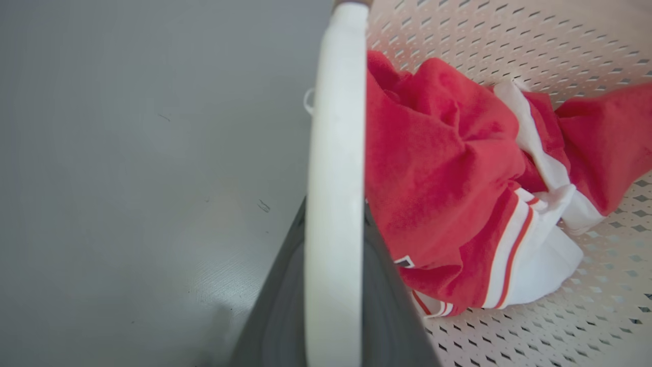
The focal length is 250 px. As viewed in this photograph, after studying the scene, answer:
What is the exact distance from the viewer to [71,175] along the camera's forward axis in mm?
167

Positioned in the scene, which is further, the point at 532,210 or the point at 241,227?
the point at 241,227

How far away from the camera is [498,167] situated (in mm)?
118

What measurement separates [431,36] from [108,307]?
287 mm

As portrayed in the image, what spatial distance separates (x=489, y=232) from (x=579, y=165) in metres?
0.106

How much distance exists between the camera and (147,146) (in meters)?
0.179

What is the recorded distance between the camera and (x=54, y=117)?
0.162m

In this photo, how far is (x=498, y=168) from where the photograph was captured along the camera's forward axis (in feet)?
0.389

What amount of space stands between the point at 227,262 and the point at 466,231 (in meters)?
0.170

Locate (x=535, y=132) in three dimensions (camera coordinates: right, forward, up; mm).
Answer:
(140, 162, 29)

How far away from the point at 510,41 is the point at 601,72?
74 mm

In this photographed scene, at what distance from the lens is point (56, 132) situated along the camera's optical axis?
163 mm

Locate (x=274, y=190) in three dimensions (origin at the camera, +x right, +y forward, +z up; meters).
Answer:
(-0.042, 0.203, -0.012)

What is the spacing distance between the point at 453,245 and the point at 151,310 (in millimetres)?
217

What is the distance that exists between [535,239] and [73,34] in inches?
12.83

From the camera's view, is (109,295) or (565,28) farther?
(109,295)

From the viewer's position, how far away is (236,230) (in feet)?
0.646

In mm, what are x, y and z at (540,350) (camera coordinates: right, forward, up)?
(145, 158, -118)

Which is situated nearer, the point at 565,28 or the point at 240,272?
the point at 565,28

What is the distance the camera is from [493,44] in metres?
0.150

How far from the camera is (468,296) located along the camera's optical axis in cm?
14.6
